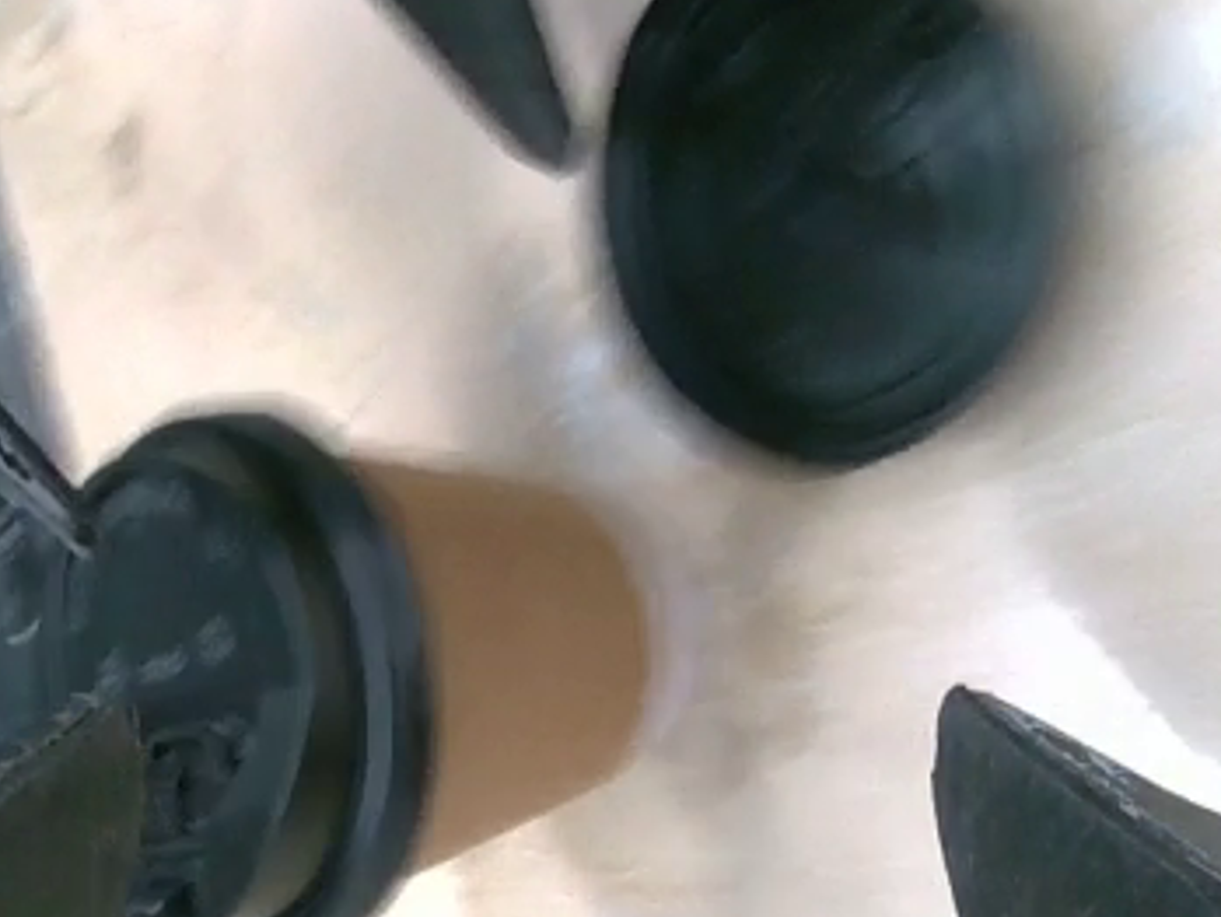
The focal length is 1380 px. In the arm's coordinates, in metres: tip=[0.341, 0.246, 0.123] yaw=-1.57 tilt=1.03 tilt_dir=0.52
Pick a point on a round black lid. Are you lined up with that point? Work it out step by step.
Round black lid: pixel (834, 159)
Going straight down, the gripper lands at: (956, 644)
Error right in the picture: about -0.019 m
Error up in the picture: about 0.084 m
Picture right, in the arm's axes = (cos(yaw), sin(yaw)) = (cos(-1.57), sin(-1.57)) = (0.001, -1.000)
Picture up, in the arm's axes = (-sin(yaw), cos(yaw)) = (1.000, 0.001)
Move = error right * picture right + error up * picture up = -0.019 * (0.001, -1.000) + 0.084 * (1.000, 0.001) = (0.084, 0.019) m
New position = tip + move = (0.341, 0.246) + (0.084, 0.019) = (0.425, 0.265) m
Distance to move = sqrt(0.084^2 + 0.019^2) = 0.086 m
Lined up (within 0.02 m)? 0.086 >= 0.02, so no
